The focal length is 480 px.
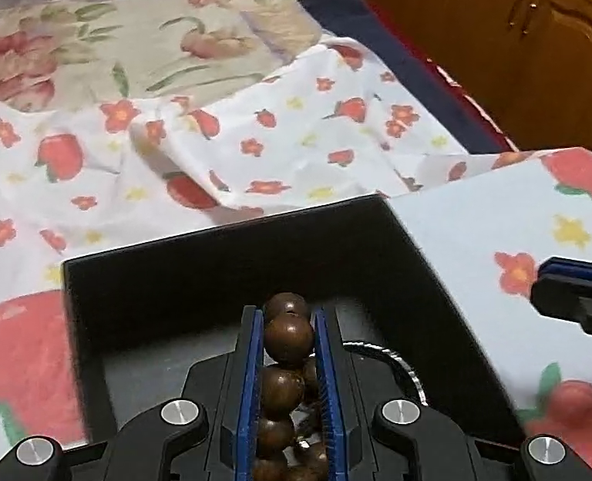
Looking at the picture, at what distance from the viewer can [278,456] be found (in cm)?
12.5

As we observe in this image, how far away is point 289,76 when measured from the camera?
77.8 cm

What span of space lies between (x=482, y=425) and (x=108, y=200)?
0.538 meters

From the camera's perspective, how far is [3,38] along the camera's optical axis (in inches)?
32.99

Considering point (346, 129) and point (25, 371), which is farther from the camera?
point (346, 129)

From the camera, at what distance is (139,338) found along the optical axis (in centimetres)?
18.7

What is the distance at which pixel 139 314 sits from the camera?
179 mm

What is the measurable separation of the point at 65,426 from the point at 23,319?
0.057m

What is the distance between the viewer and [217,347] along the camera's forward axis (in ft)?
0.660

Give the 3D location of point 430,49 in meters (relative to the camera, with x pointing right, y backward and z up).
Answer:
(0.487, -1.554, 0.677)

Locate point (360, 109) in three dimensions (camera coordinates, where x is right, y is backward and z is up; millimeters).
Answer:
(103, -732, 207)

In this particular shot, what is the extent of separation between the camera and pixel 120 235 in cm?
53.6

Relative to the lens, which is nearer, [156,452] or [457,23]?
[156,452]

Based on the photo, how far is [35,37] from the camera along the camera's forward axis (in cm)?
85.3

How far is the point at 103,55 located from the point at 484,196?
2.710 feet

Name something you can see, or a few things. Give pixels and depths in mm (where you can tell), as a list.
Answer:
- brown wooden bead bracelet [287, 338]
- open black box [230, 277]: 186 mm

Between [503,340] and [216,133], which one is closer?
[503,340]
